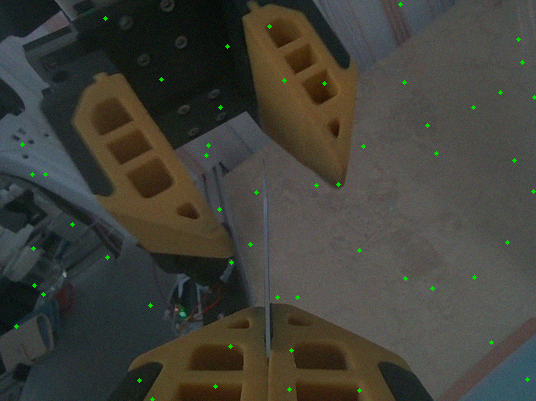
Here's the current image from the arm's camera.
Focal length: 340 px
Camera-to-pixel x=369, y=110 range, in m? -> 0.583m, roughly.
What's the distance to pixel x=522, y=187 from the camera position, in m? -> The camera is 0.347m from pixel x=522, y=187.
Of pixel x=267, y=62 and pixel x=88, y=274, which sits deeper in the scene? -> Pixel x=88, y=274 is further.
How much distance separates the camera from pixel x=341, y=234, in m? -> Pixel x=341, y=234 sits about 0.443m away.
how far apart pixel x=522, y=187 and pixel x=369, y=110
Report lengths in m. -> Around 0.287m.
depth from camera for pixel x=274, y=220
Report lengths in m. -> Approximately 0.541m.
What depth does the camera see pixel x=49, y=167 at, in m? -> Close to 0.384m.
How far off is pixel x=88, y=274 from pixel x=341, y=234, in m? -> I get 0.634m.
